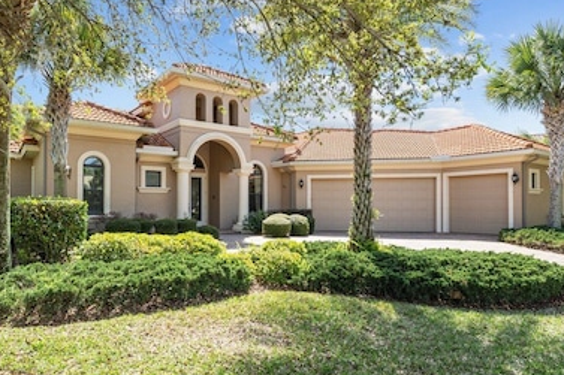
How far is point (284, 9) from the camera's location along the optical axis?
5326mm

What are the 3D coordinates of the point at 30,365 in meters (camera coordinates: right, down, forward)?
(-2.74, 1.94, 4.43)

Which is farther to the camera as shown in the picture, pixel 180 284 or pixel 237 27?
pixel 180 284

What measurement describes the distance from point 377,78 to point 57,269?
6.59m

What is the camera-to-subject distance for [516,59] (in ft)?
58.4

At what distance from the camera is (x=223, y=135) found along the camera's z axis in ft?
64.9

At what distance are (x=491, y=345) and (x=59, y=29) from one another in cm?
749

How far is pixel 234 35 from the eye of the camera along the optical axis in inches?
238

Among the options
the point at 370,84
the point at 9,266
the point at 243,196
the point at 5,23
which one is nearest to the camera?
the point at 370,84

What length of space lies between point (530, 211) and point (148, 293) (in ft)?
62.4

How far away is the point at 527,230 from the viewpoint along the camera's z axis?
1738 centimetres

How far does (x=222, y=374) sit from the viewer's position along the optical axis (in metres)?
4.32

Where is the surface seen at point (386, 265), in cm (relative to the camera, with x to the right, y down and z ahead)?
(209, 158, 868)

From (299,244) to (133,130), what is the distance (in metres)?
9.61

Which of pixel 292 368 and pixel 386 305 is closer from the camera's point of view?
pixel 292 368

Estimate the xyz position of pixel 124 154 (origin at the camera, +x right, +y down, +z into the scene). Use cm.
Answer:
(-646, -133, 1711)

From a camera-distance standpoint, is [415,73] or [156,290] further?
[156,290]

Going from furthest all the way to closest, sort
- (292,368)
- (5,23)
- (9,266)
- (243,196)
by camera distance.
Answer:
(243,196) > (9,266) > (5,23) > (292,368)

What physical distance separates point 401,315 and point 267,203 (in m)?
16.0

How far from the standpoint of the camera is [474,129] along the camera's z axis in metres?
23.9

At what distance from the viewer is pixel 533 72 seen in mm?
17494

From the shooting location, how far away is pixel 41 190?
630 inches

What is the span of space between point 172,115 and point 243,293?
43.3ft
